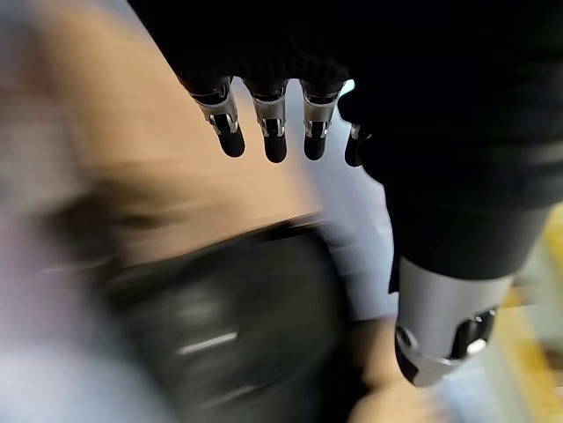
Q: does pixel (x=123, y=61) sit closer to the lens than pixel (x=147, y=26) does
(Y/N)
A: N
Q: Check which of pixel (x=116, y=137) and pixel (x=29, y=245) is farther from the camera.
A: pixel (x=116, y=137)
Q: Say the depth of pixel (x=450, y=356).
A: approx. 0.075 meters
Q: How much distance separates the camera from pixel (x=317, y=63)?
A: approx. 0.066 meters
